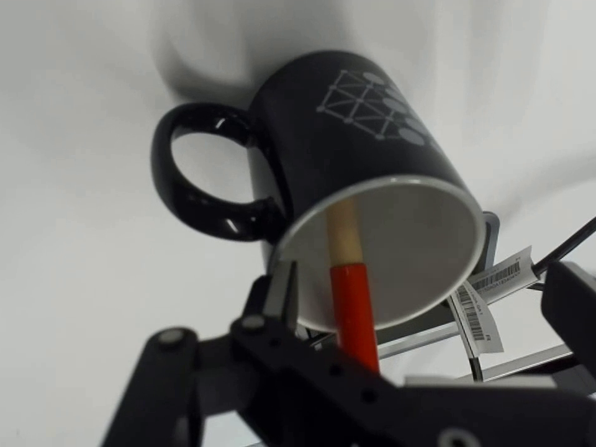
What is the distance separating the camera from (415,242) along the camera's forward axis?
202 millimetres

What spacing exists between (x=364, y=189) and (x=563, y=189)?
0.784 ft

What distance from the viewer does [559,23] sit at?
0.223 m

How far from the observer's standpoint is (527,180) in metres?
0.298

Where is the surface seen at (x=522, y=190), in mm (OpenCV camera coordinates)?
(155, -23, 304)

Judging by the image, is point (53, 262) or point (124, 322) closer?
point (53, 262)

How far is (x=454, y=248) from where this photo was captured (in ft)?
0.602

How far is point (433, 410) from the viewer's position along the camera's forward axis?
77 millimetres

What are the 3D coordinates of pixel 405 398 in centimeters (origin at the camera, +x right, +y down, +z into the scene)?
(2.0, 3.3, 8.3)

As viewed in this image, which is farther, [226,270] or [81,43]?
[226,270]

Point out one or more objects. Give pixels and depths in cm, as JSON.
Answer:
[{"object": "marker", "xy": [353, 308], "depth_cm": 17.6}]

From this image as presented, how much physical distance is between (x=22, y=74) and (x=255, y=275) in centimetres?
17.2

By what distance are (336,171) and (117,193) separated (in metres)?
0.142

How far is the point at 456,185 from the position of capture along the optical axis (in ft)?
0.489

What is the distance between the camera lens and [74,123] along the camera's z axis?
21.4 cm

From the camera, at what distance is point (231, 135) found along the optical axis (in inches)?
8.05

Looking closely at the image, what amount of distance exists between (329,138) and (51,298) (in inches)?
8.60

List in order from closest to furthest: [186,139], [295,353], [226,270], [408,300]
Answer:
[295,353] → [408,300] → [186,139] → [226,270]
